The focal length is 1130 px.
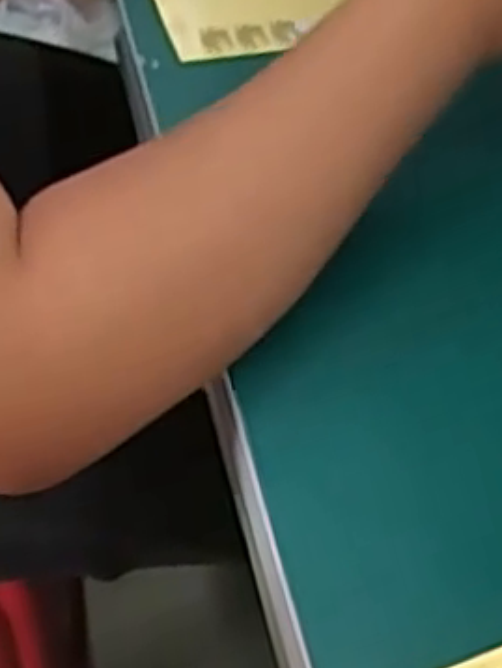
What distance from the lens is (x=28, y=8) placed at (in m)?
1.204

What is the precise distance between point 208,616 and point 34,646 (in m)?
0.209

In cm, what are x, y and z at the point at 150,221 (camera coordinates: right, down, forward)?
(-3.2, -3.6, 35.9)

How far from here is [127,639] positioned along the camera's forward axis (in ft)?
3.222

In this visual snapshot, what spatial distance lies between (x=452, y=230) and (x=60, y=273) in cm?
18.4

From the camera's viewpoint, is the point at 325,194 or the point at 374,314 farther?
the point at 374,314

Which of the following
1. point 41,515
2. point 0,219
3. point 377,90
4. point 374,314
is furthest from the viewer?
point 41,515

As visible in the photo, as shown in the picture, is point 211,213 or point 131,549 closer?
point 211,213

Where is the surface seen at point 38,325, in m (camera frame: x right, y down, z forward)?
(-0.066, -0.003, 0.347)

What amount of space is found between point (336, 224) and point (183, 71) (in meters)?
0.150

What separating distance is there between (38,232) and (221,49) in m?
0.196

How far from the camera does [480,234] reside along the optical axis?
0.466 meters

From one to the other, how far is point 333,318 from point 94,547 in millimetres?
227

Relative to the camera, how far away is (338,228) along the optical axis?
15.77 inches

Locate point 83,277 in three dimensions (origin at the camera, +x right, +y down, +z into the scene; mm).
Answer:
(-52, -18, 351)

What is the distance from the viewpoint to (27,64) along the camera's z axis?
0.806 m

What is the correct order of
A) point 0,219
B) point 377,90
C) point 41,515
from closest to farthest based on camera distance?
point 0,219 → point 377,90 → point 41,515

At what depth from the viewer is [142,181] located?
366 millimetres

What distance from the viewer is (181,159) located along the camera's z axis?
372 mm

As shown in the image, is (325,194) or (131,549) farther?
(131,549)

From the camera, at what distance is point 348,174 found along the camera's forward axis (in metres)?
0.393

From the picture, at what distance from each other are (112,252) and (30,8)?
0.927 m

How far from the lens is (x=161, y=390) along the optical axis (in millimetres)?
374
